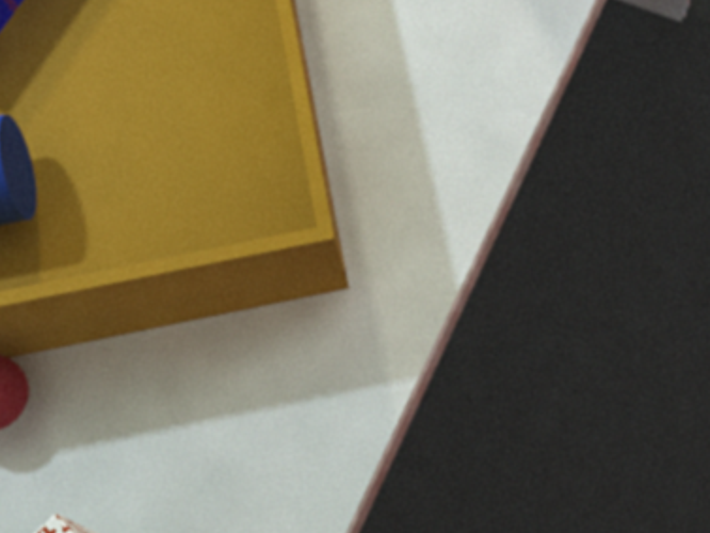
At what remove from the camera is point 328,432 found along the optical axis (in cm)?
62.4

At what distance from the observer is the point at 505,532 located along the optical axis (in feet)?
3.927

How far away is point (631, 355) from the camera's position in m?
1.245

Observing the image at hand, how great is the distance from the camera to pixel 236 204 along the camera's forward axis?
2.197 ft

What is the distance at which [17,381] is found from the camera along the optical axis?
24.39 inches

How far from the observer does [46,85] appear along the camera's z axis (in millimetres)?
707

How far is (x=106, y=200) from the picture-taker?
0.678 m

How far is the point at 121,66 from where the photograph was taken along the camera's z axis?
707mm
